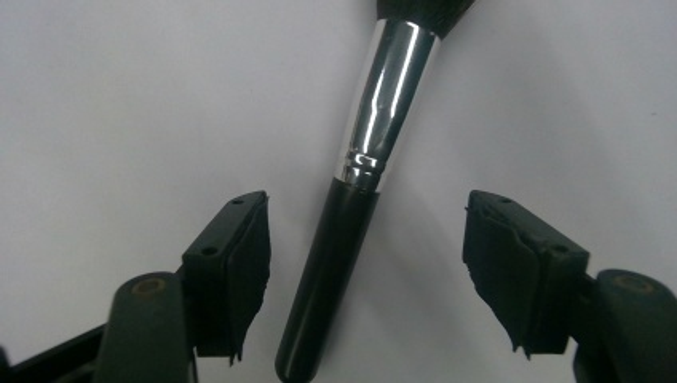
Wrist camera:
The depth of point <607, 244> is 13.3cm.
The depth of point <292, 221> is 13.1cm.
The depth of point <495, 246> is 8.2cm.
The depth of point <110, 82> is 12.2cm.
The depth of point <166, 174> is 12.8cm.
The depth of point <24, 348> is 13.8cm.
